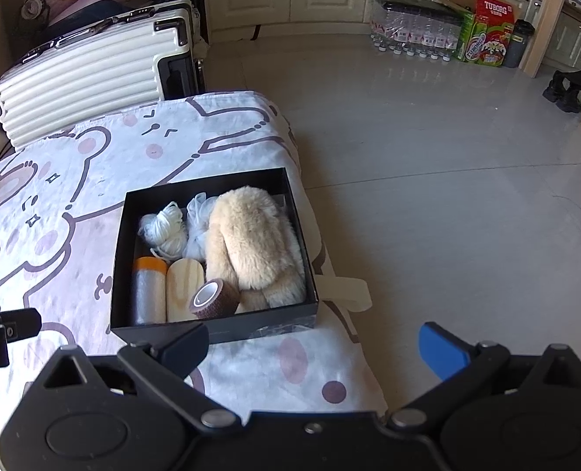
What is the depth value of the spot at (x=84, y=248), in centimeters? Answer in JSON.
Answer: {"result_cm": 39.9}
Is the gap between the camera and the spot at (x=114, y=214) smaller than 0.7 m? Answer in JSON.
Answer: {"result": true}
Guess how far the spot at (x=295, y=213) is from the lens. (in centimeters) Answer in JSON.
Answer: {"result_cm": 34.3}
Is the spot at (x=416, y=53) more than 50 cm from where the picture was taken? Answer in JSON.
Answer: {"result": true}
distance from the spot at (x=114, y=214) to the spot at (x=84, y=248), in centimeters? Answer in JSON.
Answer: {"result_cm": 6.9}
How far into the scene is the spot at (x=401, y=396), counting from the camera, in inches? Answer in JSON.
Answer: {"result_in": 17.4}
